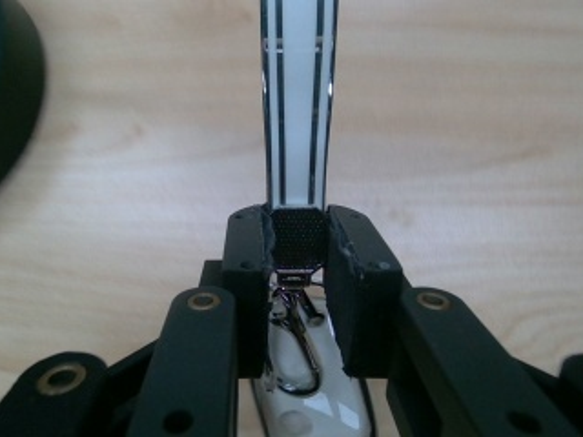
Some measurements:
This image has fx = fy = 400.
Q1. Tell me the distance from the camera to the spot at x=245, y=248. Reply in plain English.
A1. The camera sees the spot at x=245, y=248 at a depth of 8.4 cm.

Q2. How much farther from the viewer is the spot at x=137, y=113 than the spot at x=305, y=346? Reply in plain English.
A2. Relative to the camera, the spot at x=137, y=113 is deeper than the spot at x=305, y=346 by 7.8 cm.

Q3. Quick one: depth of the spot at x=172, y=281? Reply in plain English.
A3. The camera is separated from the spot at x=172, y=281 by 16.8 cm.

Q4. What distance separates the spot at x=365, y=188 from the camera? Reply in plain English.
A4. From the viewpoint of this photo, the spot at x=365, y=188 is 17.4 cm away.

